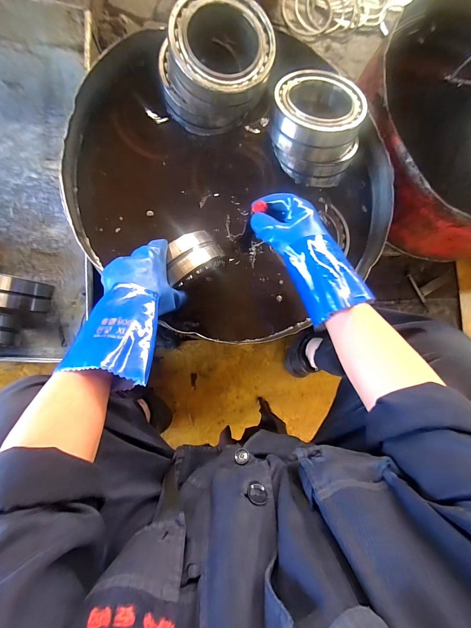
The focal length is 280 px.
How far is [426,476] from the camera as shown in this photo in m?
0.237

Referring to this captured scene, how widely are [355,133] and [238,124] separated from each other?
0.222 meters

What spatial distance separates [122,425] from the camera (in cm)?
40.2

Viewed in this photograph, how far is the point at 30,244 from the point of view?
0.644 meters

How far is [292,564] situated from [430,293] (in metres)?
0.952

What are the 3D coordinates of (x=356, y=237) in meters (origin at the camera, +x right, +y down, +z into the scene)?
(0.269, -0.171, 0.633)

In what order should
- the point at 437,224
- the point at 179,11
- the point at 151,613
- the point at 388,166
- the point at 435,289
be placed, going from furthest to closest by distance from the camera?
the point at 435,289 → the point at 437,224 → the point at 388,166 → the point at 179,11 → the point at 151,613

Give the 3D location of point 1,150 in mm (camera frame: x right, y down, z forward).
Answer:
(-525, -369, 631)

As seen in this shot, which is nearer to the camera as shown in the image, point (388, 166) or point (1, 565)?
point (1, 565)

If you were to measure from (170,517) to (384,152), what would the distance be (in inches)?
25.98

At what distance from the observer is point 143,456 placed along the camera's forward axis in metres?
0.402

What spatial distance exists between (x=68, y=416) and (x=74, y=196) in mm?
369

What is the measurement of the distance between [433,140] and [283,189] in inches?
20.92

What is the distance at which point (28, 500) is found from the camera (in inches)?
9.48

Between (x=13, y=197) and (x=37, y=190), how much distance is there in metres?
0.052

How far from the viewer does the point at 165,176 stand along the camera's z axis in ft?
1.702

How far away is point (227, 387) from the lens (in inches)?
32.54

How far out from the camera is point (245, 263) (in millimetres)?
530

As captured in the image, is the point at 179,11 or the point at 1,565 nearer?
the point at 1,565

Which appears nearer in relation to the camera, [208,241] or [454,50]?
[208,241]

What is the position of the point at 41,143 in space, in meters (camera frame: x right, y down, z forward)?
(-0.445, -0.390, 0.642)

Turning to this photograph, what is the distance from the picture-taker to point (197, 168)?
53.5 centimetres

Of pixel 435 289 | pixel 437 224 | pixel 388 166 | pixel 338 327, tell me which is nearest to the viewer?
pixel 338 327
